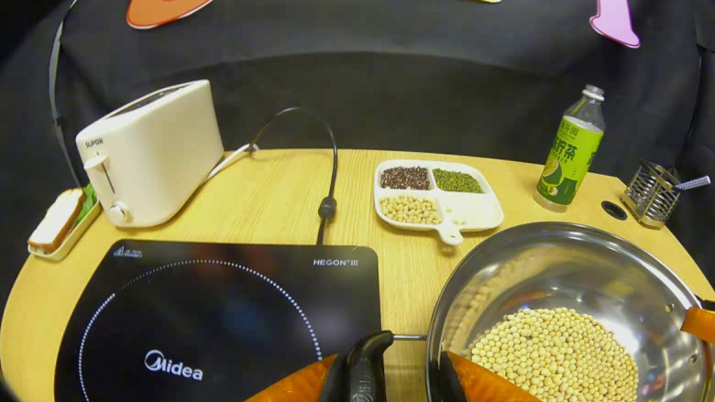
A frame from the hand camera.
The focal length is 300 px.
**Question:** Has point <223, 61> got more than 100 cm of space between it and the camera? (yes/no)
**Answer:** No.

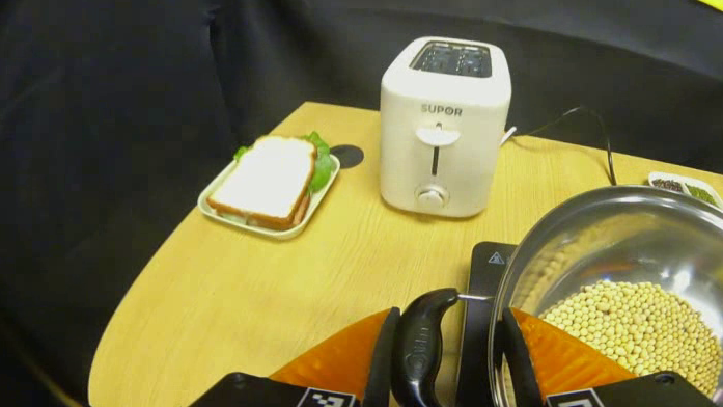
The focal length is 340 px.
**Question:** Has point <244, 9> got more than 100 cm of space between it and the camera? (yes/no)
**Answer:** No.

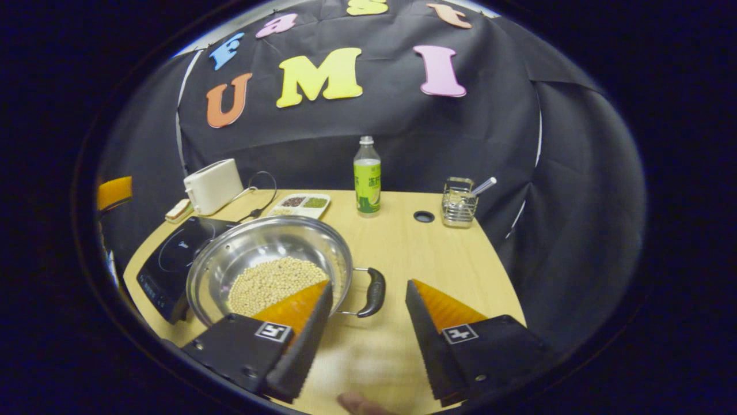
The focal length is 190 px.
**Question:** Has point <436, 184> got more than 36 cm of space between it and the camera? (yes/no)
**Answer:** Yes.

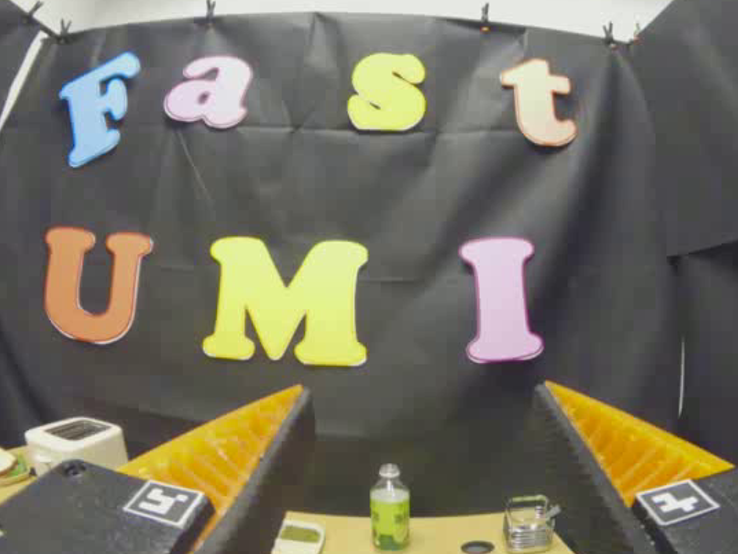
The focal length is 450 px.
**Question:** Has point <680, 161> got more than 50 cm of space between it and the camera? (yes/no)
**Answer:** Yes.

